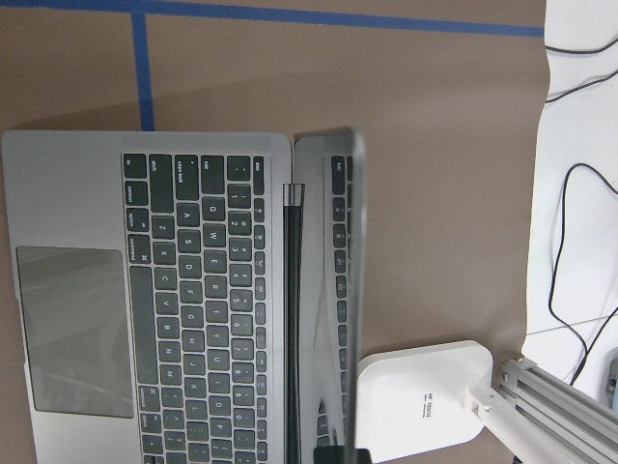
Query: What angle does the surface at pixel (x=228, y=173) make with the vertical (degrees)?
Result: 70 deg
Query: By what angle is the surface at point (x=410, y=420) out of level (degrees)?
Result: 3 deg
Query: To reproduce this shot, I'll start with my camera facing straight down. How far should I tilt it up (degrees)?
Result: 22 deg
